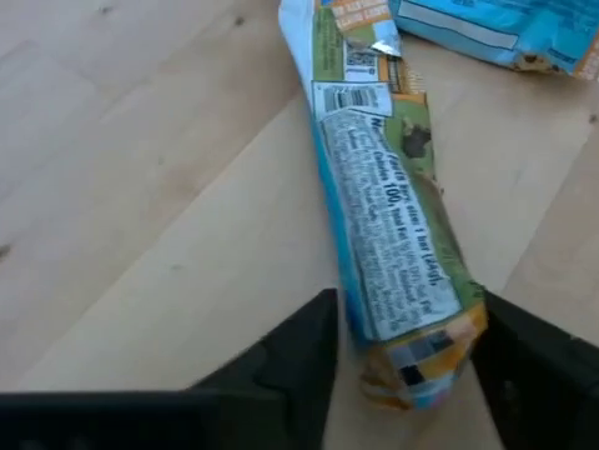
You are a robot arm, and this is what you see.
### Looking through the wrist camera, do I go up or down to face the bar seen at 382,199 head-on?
up

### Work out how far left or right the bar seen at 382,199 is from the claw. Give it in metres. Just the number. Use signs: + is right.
-0.005

